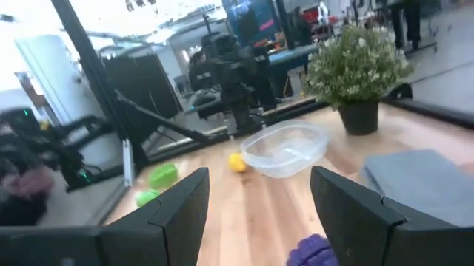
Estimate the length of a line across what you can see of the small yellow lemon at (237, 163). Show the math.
True span: about 4.1 cm
Opposite edges: (237, 153), (237, 171)
Span in the image = 171 - 153 = 18 px
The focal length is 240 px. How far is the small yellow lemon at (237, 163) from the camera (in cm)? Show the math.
Distance = focal length * true span / span in the image = 240 * 4.1 / 18 = 54.7 cm
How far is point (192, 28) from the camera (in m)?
4.052
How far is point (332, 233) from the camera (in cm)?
8.6
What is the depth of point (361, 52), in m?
0.421
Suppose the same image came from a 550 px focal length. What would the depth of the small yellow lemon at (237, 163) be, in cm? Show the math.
Distance = focal length * true span / span in the image = 550 * 4.1 / 18 = 125.3 cm
